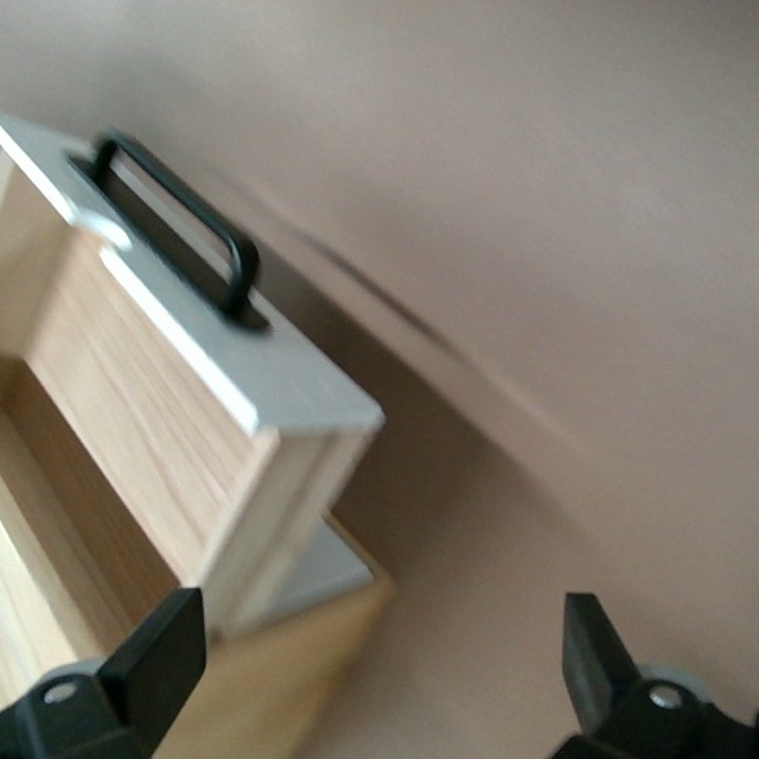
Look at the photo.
jaw alignment to the handle	left 90mm, then up 86mm
forward gap from the jaw tips along the approach axis to the handle	163mm
